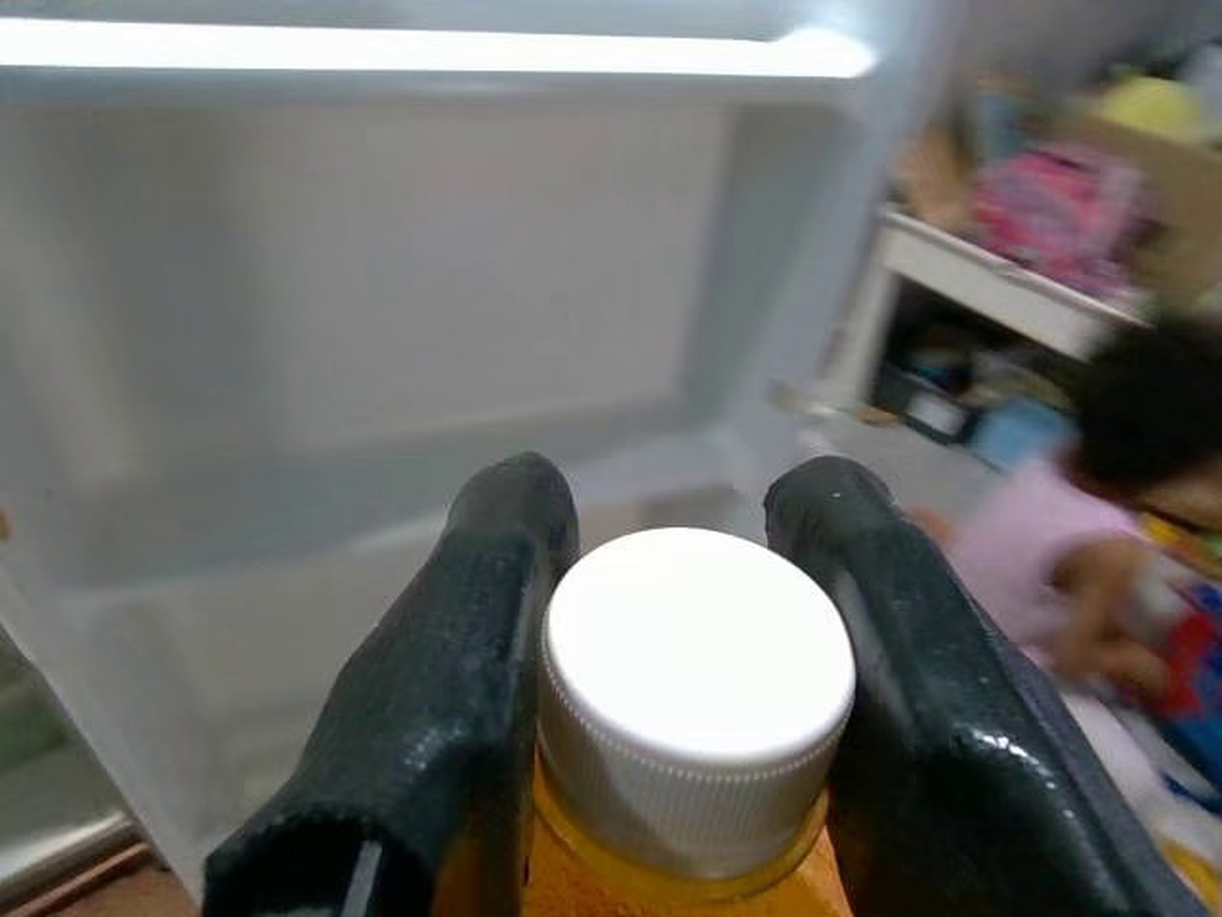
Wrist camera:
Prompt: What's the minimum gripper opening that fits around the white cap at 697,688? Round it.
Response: 3 cm

